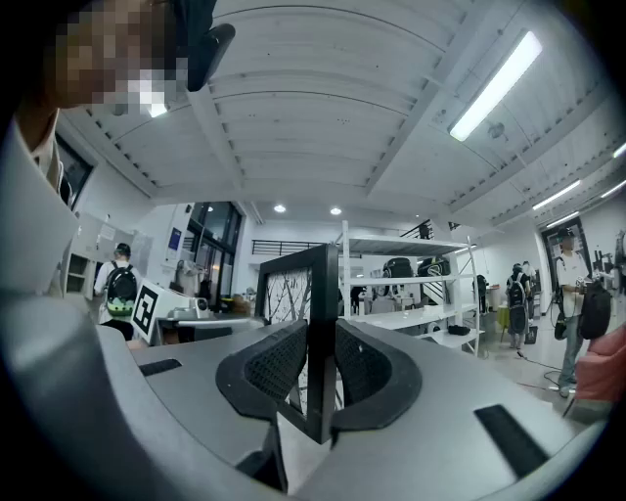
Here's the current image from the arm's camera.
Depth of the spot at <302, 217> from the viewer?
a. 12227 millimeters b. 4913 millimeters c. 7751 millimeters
c
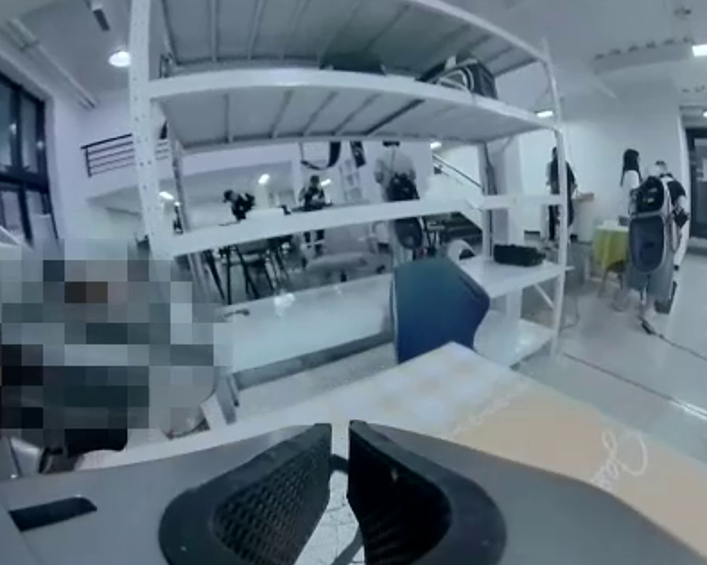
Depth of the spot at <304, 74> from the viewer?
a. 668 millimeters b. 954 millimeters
a
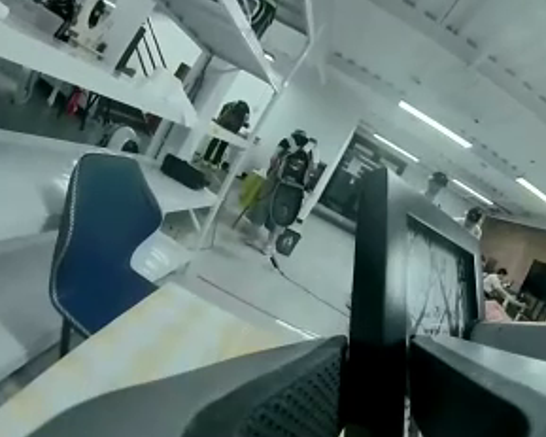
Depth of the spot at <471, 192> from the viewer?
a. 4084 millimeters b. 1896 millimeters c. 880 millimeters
a
